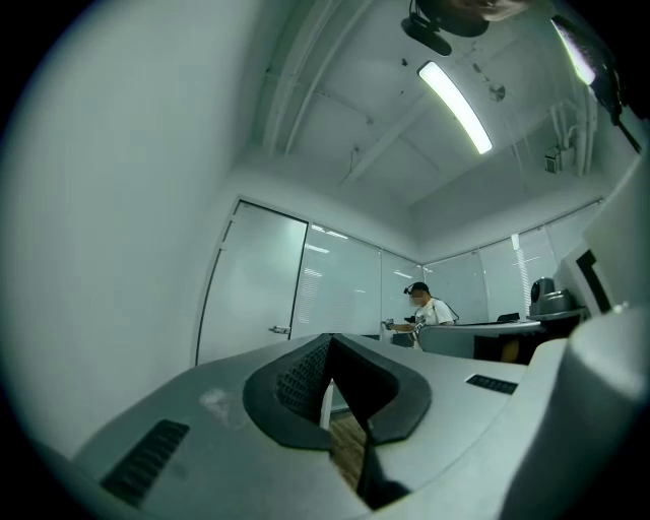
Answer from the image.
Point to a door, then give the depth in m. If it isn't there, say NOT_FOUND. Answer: [254, 296], 1.5 meters
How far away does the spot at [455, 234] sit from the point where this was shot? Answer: 2.4 meters.
